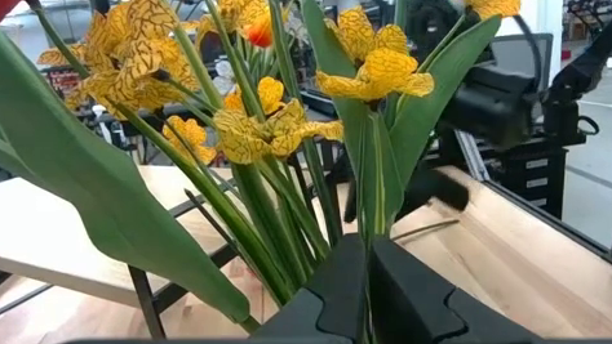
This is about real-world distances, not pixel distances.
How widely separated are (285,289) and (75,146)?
0.227 ft

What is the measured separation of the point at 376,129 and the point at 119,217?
0.083 m

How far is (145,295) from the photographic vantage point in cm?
21.5

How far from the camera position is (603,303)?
1.176 feet

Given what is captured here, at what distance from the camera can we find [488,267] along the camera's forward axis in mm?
445

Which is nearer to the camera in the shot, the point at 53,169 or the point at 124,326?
the point at 53,169

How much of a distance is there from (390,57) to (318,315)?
0.087 meters

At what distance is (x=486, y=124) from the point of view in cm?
40.9

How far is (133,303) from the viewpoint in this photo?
228 millimetres

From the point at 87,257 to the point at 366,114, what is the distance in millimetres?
227

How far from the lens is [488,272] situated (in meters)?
0.437

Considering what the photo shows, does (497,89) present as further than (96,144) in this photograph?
Yes

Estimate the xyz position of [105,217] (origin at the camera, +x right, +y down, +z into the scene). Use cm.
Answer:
(-4.9, 1.1, 10.4)

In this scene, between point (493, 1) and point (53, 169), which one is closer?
point (53, 169)

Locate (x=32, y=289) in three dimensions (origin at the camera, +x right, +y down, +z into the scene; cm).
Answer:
(-35.5, 15.4, 55.7)

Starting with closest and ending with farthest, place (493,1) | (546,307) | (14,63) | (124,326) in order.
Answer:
(14,63)
(493,1)
(546,307)
(124,326)

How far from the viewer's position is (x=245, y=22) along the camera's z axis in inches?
5.25

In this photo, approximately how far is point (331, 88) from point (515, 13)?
0.107 meters

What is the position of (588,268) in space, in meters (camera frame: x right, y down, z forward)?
(0.296, 0.102, 0.418)

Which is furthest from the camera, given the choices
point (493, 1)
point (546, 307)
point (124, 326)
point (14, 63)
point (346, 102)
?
point (124, 326)

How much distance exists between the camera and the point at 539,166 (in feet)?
2.760

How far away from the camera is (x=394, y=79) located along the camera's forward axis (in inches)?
5.21

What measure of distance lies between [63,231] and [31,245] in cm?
2.4
